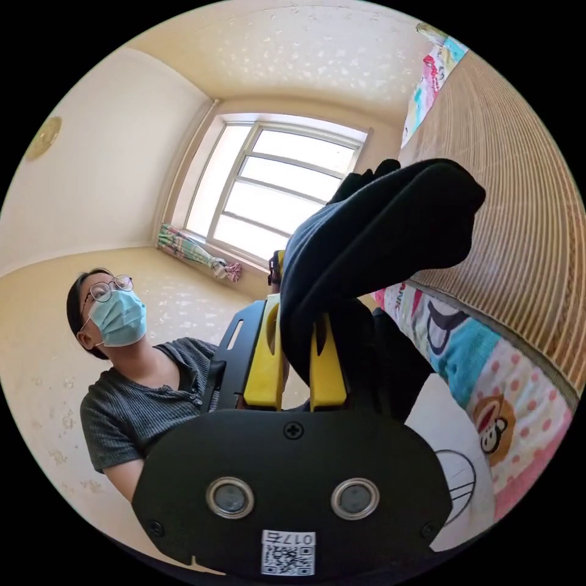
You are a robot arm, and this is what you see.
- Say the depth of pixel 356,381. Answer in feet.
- 0.2 ft.
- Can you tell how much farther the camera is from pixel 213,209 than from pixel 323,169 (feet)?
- 1.4 ft.
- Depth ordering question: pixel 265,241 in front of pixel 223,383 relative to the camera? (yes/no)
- No.
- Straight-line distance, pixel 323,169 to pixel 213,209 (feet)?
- 4.5 ft.
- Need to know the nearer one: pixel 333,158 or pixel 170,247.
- Pixel 333,158.
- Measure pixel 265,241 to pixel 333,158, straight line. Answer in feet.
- 3.7 ft.
